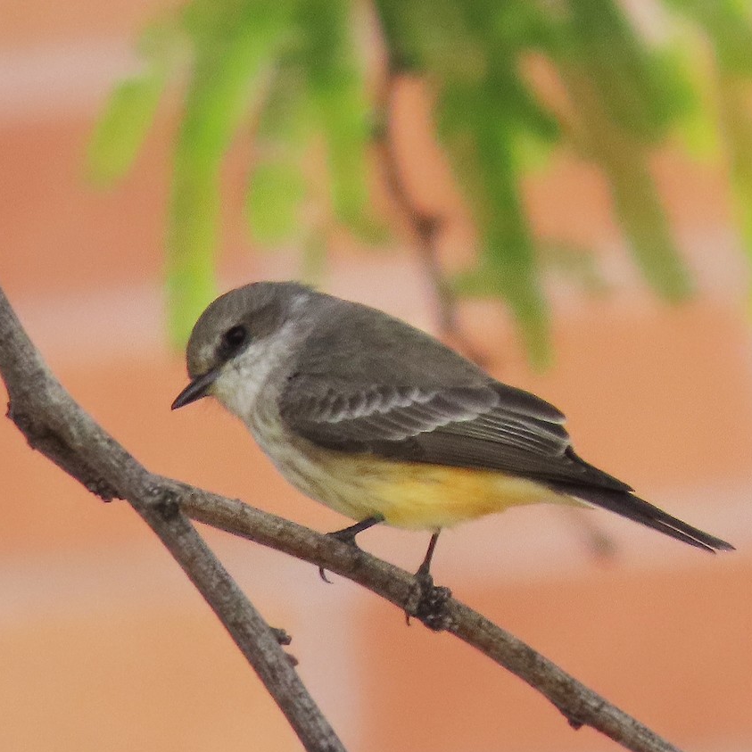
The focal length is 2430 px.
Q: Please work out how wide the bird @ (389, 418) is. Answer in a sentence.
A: The span of the bird @ (389, 418) from edge to edge is 5.0 cm.
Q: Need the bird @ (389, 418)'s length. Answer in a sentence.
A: The span of the bird @ (389, 418) along its longest direction is 13.2 cm.
